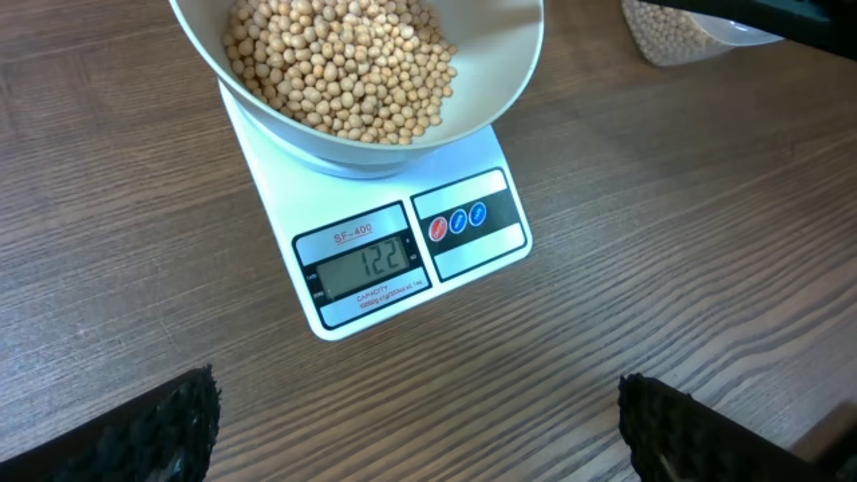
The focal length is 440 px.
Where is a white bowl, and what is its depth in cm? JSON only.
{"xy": [496, 27], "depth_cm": 23.9}
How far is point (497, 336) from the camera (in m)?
0.286
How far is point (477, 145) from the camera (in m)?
0.281
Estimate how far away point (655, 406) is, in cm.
8.7
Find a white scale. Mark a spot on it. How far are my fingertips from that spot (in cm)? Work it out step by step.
Where the fingertips would meet: at (426, 396), depth ≈ 9.5 cm
White scale: at (391, 234), depth ≈ 25.6 cm
Ahead = object depth − fingertip depth = 25.6 − 9.5 = 16.1 cm
Right of the fingertips ≈ -2.2 cm
Down from the fingertips ≈ -3.8 cm
Total distance = √(ahead² + right² + down²) = √(16.1² + (-2.2)² + (-3.8)²) = 16.7 cm
